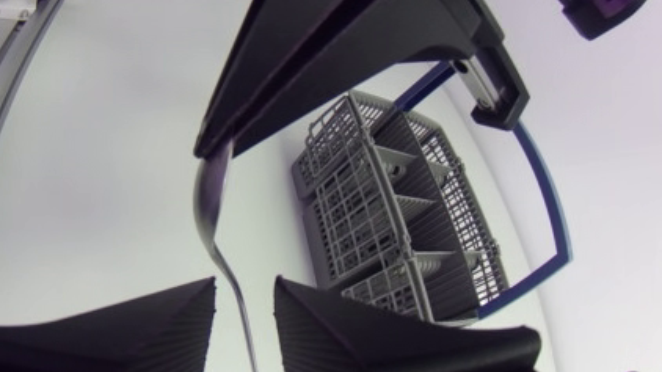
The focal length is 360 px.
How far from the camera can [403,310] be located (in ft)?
0.774

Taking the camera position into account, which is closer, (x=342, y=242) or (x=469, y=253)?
(x=342, y=242)

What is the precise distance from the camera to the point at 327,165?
1.073 feet

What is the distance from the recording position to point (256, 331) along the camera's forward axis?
0.884ft

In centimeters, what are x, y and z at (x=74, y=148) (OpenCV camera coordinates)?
(-22.1, -3.5, 25.2)

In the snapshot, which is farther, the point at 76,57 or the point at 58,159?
the point at 76,57

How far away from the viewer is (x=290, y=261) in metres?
0.328

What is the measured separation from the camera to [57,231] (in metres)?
0.210

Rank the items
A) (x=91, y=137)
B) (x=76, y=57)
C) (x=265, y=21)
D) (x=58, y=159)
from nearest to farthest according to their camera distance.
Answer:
(x=265, y=21) → (x=58, y=159) → (x=91, y=137) → (x=76, y=57)

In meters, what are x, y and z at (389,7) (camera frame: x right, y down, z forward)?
(0.017, -0.045, 0.083)

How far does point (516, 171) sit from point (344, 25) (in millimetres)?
793

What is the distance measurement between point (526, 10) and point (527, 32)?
0.061m

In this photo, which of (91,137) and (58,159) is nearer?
(58,159)

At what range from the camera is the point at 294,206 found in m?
0.368

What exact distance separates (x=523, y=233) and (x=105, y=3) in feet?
2.915

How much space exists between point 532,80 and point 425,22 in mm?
808

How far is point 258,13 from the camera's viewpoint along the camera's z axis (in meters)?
0.076

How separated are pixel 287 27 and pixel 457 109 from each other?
2.959ft

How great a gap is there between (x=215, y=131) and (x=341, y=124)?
242 mm

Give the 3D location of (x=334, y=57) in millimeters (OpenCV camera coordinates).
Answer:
(2, -32, 85)

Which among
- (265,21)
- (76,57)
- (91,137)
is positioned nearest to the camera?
(265,21)

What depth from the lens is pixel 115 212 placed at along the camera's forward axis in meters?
0.249

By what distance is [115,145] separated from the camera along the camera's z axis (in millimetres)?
280
